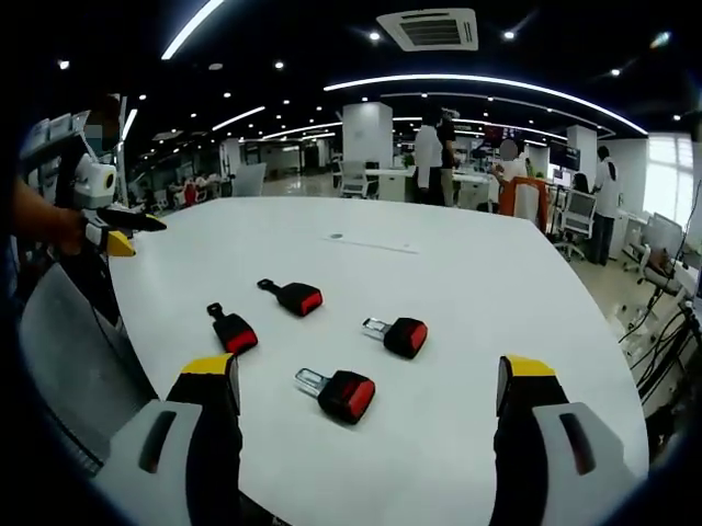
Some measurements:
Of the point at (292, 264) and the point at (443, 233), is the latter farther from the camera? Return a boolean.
true
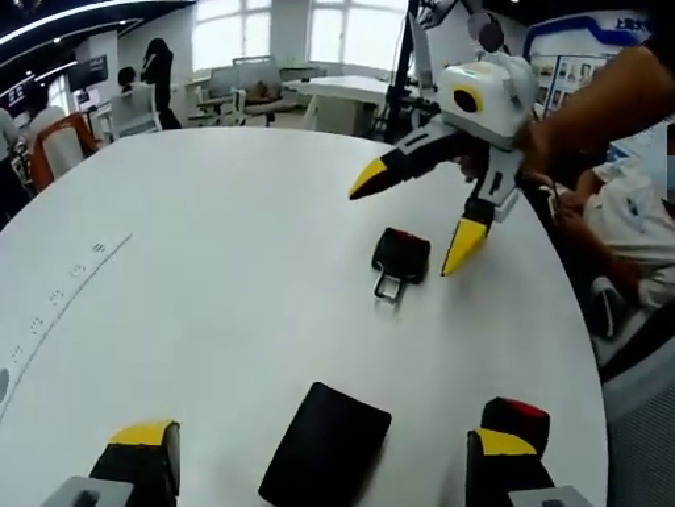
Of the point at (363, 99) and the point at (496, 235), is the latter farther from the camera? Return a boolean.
false
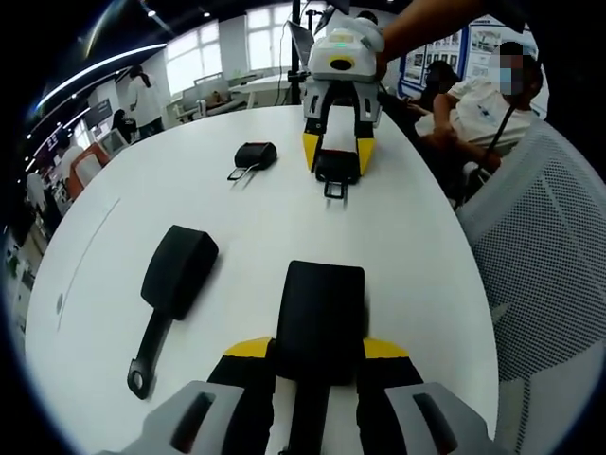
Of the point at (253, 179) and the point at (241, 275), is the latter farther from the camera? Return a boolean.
false
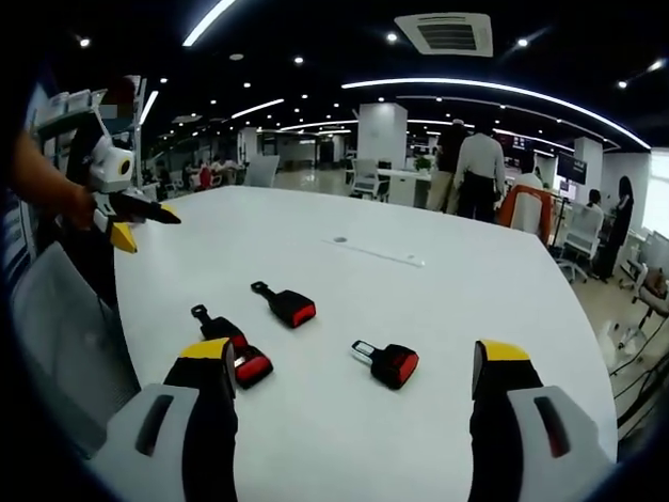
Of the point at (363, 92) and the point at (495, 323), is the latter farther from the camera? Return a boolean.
false
